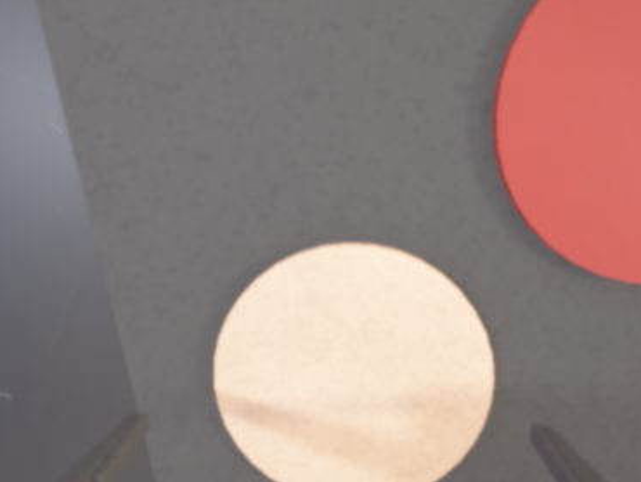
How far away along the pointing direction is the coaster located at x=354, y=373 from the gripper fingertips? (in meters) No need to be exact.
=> about 0.02 m
